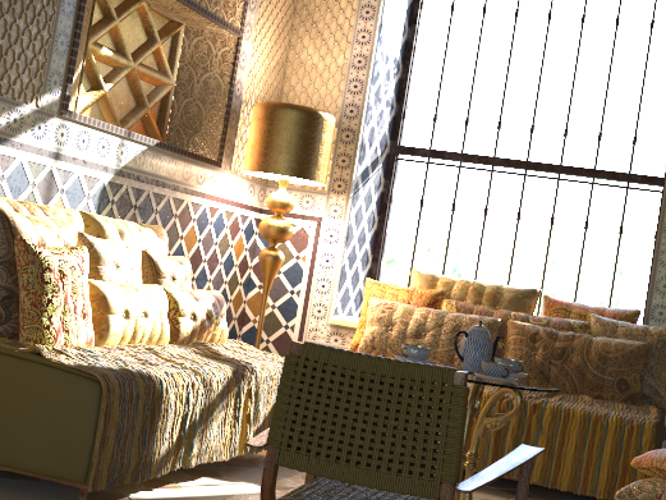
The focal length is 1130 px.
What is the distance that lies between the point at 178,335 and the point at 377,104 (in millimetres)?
3943

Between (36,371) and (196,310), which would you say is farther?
(196,310)

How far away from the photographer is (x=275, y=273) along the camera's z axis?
32.4ft

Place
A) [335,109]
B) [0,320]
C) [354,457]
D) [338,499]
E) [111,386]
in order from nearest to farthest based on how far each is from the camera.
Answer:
[354,457], [338,499], [111,386], [0,320], [335,109]

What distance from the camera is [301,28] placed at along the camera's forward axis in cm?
1083

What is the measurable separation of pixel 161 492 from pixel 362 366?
3454 mm

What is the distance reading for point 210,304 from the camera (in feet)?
27.2

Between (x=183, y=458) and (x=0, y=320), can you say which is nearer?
(x=0, y=320)

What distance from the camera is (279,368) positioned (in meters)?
8.26

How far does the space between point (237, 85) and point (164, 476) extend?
392 cm

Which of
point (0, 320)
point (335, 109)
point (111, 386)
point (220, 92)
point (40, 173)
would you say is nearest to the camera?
point (111, 386)

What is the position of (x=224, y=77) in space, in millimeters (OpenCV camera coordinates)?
(-930, -1482, 9750)

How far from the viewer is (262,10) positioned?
10.2 m

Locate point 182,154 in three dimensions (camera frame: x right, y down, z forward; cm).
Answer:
(-121, -77, 912)

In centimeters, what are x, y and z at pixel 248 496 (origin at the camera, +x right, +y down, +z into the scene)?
(-52, 152, 703)

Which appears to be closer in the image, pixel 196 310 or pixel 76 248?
pixel 76 248

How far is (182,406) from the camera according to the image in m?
6.77

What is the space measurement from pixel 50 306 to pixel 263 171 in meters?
3.48

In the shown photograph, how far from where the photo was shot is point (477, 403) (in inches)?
278

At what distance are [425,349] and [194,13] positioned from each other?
378 centimetres

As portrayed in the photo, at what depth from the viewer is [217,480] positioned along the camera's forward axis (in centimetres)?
738

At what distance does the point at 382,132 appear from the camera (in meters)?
11.2

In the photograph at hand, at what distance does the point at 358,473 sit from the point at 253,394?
4.19 metres
